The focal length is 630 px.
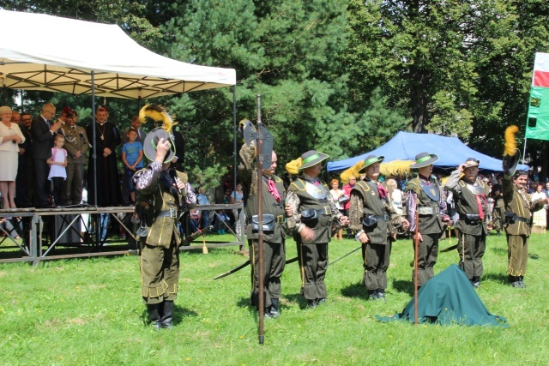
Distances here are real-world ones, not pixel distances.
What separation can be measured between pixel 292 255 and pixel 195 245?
2.14 metres

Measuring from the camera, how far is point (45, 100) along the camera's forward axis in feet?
59.3

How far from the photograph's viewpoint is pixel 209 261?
38.7 ft

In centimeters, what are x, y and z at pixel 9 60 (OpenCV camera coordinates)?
(-452, -210, 1083)

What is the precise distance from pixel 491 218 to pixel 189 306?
5.54m

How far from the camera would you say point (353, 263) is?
466 inches

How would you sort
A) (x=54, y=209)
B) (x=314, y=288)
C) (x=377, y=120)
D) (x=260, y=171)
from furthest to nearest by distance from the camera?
1. (x=377, y=120)
2. (x=54, y=209)
3. (x=314, y=288)
4. (x=260, y=171)

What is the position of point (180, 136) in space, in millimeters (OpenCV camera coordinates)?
(-1878, -926, 12672)

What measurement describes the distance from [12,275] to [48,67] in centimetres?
542

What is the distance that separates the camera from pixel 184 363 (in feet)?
18.5

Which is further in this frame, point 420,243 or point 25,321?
point 420,243

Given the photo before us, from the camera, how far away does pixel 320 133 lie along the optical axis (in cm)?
2169

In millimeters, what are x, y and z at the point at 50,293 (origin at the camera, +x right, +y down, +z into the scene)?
(-2992, 1476, 8453)

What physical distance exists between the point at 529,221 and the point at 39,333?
23.7ft

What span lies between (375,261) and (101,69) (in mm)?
6090

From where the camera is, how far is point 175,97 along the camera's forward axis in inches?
689

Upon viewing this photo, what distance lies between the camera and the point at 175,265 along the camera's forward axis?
6.61 m

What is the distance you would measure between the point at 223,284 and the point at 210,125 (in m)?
10.3

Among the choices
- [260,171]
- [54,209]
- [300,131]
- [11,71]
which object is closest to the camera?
[260,171]

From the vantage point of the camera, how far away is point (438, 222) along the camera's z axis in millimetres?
8891

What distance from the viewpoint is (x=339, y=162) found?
20766 millimetres

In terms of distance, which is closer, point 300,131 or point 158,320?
point 158,320

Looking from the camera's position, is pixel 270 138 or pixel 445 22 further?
pixel 445 22
